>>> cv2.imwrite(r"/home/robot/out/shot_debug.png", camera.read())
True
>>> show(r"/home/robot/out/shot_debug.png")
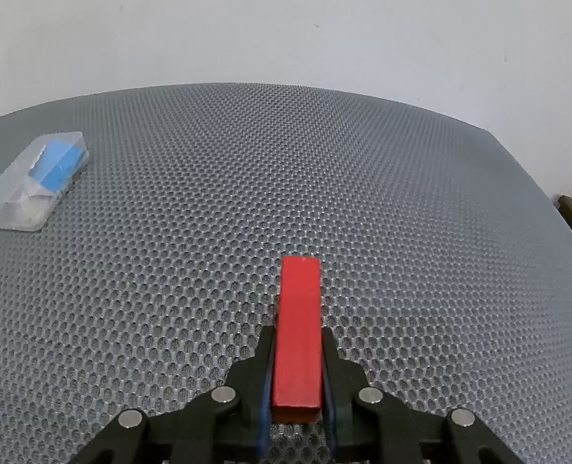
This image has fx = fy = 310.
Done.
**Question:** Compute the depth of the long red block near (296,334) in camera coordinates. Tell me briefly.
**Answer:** Approximately 10.2 cm.

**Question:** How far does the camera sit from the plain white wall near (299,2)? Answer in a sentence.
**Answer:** That's 31.3 cm.

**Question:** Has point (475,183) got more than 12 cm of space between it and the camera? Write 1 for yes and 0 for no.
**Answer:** 1

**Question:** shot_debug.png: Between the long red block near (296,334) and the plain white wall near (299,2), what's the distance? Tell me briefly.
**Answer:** Around 39.6 cm.

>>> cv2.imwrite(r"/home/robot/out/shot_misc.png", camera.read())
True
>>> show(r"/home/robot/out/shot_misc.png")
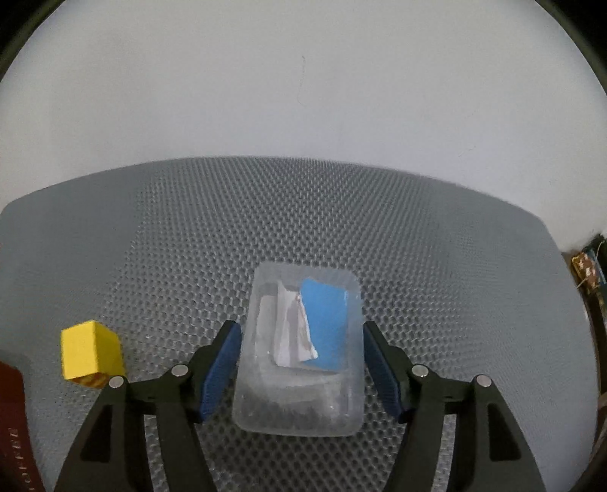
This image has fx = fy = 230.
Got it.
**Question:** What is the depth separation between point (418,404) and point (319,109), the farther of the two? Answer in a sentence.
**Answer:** I'd say 18.0 cm.

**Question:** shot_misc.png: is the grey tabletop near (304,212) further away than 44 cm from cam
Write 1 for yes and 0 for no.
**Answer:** 0

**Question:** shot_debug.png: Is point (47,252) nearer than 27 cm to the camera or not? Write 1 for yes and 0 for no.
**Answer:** 1

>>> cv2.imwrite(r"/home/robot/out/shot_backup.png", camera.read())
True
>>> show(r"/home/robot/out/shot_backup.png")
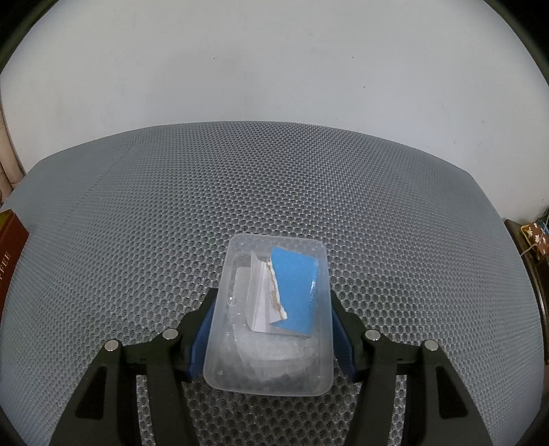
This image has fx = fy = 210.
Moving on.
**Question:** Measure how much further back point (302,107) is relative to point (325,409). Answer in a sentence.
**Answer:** It's 22.9 cm deeper.

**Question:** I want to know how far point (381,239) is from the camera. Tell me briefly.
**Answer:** Depth: 18.7 cm.

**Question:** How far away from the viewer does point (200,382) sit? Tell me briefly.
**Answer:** Around 10.8 cm.

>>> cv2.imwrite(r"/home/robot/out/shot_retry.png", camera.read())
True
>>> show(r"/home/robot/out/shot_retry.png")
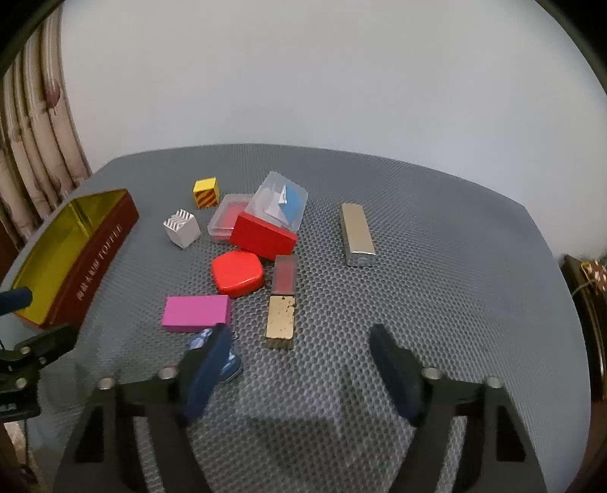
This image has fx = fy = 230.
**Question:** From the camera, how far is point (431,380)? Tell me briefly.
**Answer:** Approximately 6.5 cm.

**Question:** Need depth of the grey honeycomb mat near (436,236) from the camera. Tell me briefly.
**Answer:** Maybe 29.0 cm.

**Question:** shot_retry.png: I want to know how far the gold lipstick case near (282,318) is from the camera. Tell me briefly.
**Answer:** 19.0 cm or so.

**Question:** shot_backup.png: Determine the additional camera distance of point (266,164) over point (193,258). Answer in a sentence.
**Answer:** It's 9.0 cm deeper.

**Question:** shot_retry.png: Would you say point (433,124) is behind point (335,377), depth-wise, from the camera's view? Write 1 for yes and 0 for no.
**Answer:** 1

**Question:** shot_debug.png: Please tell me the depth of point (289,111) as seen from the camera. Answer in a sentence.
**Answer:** Its depth is about 32.1 cm.

